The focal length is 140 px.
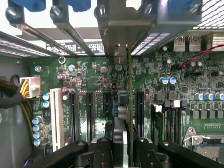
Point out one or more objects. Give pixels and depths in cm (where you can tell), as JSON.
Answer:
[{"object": "motherboard", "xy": [88, 73], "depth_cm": 17.1}, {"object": "metal bracket", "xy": [120, 52], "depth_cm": 11.8}, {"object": "gpu", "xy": [129, 105]}]

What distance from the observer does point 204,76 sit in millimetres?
173

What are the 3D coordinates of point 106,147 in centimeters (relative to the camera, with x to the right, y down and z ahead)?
(-0.3, 4.1, 9.2)

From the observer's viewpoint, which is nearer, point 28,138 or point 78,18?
point 78,18

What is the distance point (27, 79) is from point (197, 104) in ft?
0.674

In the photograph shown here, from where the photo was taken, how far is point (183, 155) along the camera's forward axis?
0.083 meters

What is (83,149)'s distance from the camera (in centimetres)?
9.4

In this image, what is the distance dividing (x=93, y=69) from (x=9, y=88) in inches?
3.56

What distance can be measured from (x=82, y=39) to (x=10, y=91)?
0.099 metres

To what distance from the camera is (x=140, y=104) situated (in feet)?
0.546

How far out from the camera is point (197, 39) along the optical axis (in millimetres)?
154

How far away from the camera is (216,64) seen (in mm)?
171

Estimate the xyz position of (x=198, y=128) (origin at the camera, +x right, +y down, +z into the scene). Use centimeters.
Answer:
(11.3, 5.6, 17.7)

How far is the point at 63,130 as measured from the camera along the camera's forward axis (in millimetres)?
172

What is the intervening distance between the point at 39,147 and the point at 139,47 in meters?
0.172

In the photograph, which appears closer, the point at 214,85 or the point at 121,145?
the point at 121,145

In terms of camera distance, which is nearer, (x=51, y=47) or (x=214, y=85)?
(x=51, y=47)

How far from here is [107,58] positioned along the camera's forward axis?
17.0 cm
